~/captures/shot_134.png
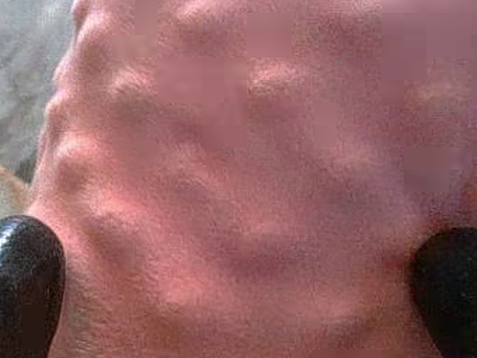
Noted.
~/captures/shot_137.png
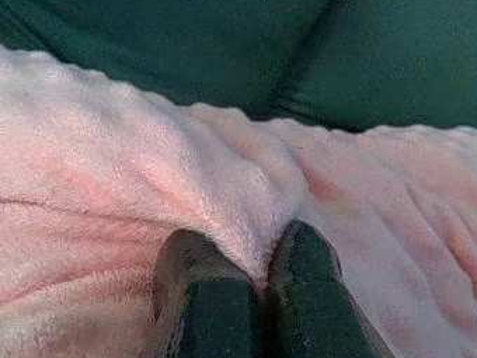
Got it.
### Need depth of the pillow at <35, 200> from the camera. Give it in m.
About 0.110 m.

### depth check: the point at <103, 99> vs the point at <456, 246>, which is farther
The point at <456, 246>.

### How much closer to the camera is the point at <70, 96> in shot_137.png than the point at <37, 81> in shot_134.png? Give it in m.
0.476 m.

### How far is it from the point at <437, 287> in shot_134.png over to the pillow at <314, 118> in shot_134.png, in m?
About 0.034 m.

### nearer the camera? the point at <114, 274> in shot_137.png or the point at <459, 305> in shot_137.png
The point at <114, 274> in shot_137.png.

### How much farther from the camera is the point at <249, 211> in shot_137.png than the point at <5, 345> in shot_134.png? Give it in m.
0.027 m.

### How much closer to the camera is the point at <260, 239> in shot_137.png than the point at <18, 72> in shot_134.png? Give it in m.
0.505 m.

